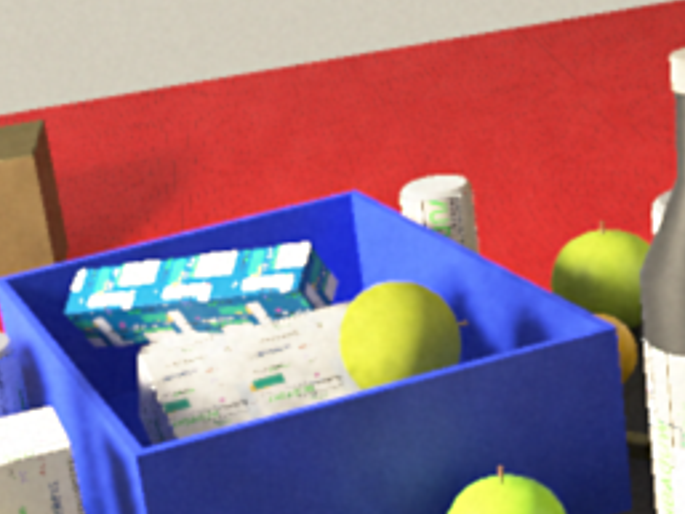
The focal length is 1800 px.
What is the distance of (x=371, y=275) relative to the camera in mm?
1454

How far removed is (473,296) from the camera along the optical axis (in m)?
1.275

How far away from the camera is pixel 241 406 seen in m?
1.173

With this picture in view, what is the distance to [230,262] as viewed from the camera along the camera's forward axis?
126.7 centimetres

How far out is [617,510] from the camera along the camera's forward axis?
3.726 ft

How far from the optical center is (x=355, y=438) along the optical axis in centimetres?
105.6

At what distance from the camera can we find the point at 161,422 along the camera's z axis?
1.181m
